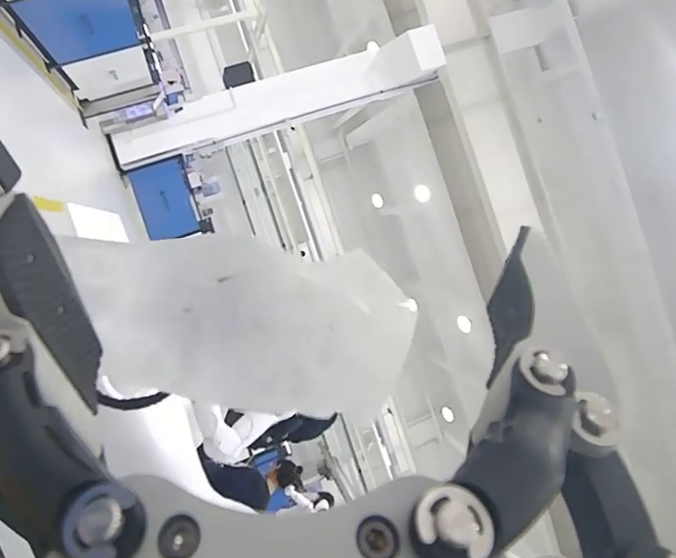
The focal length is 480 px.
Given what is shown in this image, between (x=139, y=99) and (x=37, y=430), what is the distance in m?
6.031

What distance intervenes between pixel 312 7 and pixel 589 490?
770.2 centimetres

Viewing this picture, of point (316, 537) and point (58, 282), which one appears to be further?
point (58, 282)

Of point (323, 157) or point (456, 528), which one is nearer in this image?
point (456, 528)

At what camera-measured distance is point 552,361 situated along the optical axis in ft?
0.285

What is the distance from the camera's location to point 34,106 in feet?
11.381

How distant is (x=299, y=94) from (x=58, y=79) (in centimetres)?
267.0

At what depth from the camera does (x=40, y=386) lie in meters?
0.073

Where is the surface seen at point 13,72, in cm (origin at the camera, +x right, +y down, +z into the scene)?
(-250.0, -156.7, 314.1)

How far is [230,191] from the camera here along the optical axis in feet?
24.245

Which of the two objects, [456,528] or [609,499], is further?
[609,499]

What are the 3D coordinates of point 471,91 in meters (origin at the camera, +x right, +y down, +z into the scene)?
(1.510, -2.104, 5.265)

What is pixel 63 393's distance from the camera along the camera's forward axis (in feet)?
0.263

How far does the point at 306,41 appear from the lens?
21.990ft

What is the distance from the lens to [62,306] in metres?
0.095

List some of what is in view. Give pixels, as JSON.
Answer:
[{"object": "crumpled tape wad", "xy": [246, 327]}]

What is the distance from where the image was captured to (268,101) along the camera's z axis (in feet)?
17.304

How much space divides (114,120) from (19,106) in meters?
2.234
